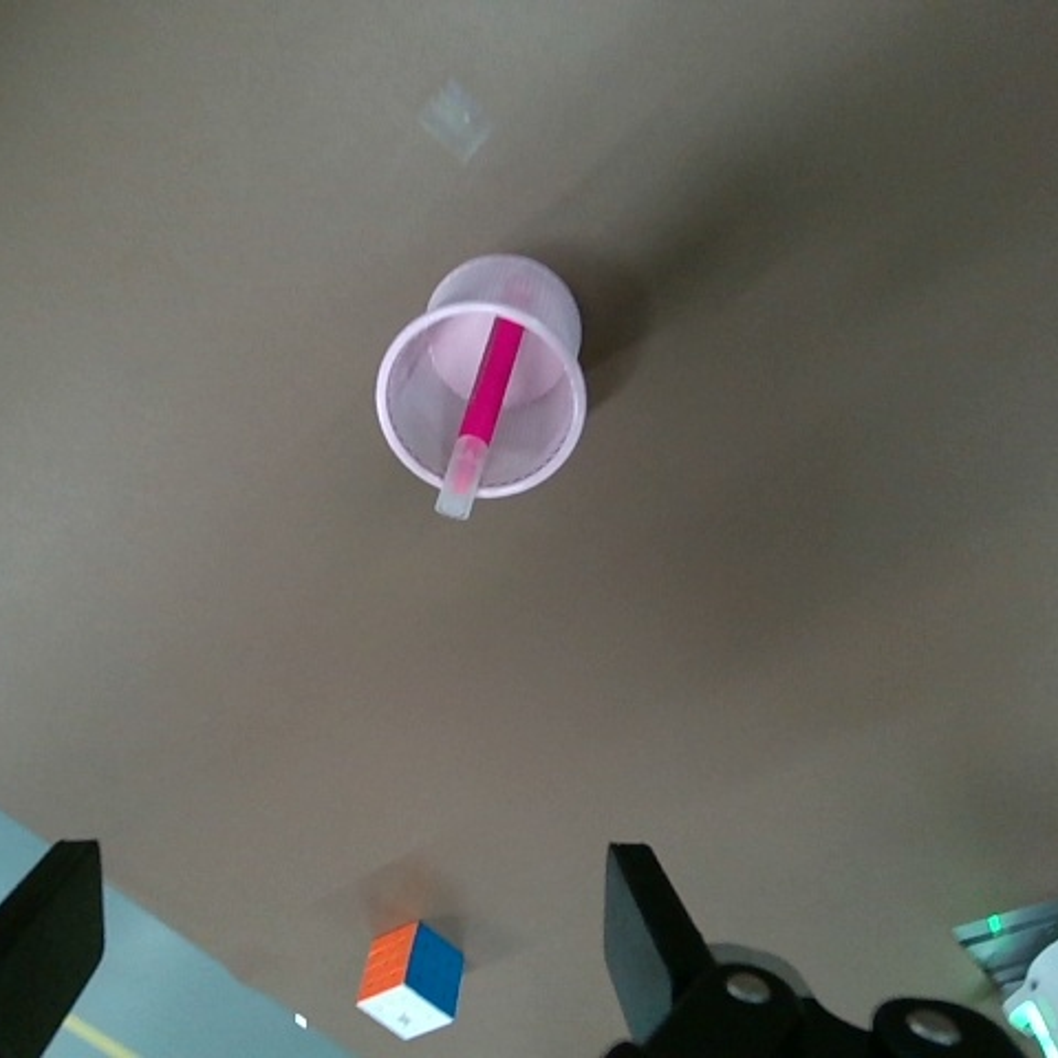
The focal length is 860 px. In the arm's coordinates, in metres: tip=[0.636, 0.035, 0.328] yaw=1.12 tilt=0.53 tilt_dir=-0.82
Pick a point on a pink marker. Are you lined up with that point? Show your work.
Pink marker: at (497, 369)
Going straight down, the gripper lands at: (511, 343)
Error right in the image ~ -0.005 m
Error up in the image ~ -0.009 m
Image right, in the arm's axes = (cos(yaw), sin(yaw)) = (cos(1.12), sin(1.12)) = (0.436, 0.900)
Image up, in the arm's axes = (-sin(yaw), cos(yaw)) = (-0.900, 0.436)
Move = error right * image right + error up * image up = -0.005 * (0.436, 0.900) + (-0.009) * (-0.900, 0.436) = (0.006, -0.008) m
Target = tip + move = (0.636, 0.035) + (0.006, -0.008) = (0.642, 0.027) m
Distance to move = sqrt(0.006**2 + (-0.008)**2) = 0.010 m
Lined up (within 0.02 m)? 0.010 < 0.02, so yes
